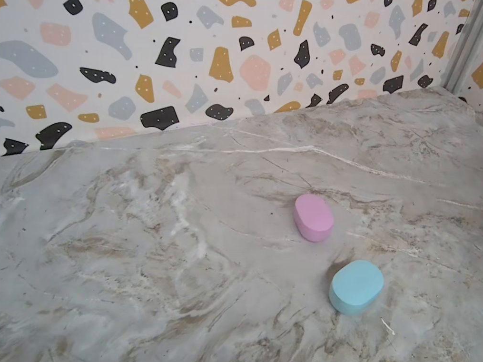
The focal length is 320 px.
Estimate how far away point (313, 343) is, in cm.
30.1
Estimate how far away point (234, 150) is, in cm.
49.2
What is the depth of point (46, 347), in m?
0.27
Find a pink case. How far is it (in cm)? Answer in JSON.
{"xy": [313, 218], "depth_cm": 37.7}
